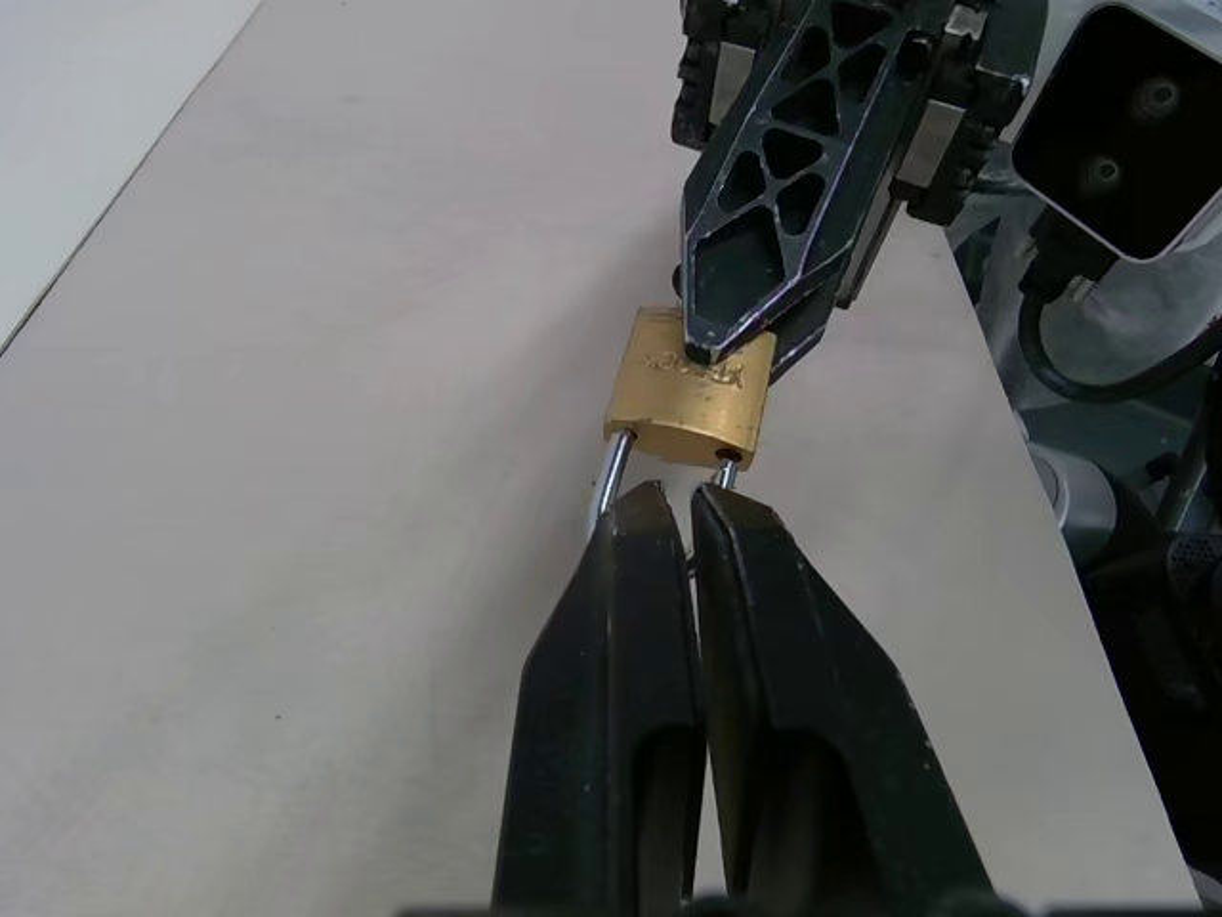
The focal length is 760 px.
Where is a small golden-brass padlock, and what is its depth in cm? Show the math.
Pixel: (690, 411)
Opposite edges: (618, 372), (763, 408)
Span in pixels = √((763 − 618)² + (408 − 372)²) = 149 px
True span ≈ 2.2 cm
Depth = focal length × true span ÷ span in pixels = 760 × 2.2 ÷ 149 = 11.2 cm
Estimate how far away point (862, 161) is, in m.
0.112
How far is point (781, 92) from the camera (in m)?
0.116
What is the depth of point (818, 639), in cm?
6.7
